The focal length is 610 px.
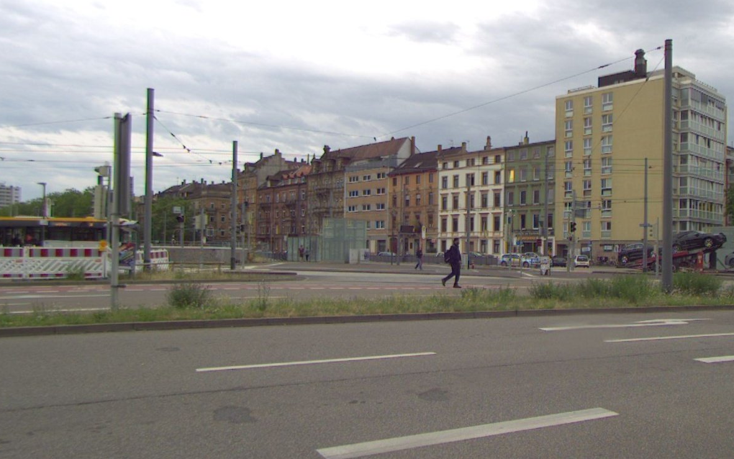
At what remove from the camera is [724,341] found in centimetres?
884

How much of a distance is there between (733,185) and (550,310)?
71.1 m

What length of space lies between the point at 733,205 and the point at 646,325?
6925cm

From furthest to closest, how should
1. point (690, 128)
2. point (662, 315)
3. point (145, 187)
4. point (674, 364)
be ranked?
point (690, 128) > point (145, 187) > point (662, 315) > point (674, 364)

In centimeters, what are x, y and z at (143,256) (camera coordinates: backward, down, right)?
(-2463, 101, -857)

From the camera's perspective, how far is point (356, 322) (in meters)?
10.3

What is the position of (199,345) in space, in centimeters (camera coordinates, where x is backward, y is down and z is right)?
(-798, 142, -211)

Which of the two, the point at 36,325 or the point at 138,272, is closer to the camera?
the point at 36,325

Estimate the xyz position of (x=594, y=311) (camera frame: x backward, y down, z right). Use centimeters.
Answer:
(-1243, 166, 480)

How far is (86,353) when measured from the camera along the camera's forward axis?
7.51 metres

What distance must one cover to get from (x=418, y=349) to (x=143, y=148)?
64.9 ft

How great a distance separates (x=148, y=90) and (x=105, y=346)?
62.4 feet

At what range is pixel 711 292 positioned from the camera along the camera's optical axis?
16605 millimetres

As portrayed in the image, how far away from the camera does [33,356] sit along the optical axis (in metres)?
7.26

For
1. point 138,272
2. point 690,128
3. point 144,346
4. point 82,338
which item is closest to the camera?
point 144,346

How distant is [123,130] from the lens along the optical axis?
10320 millimetres

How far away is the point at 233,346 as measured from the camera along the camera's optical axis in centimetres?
796

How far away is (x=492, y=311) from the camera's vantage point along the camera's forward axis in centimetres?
1191

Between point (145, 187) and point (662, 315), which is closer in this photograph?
point (662, 315)

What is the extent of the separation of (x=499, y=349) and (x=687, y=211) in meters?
76.9

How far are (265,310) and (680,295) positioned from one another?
1009 cm

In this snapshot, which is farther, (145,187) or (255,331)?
(145,187)

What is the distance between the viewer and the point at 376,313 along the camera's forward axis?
11.0m
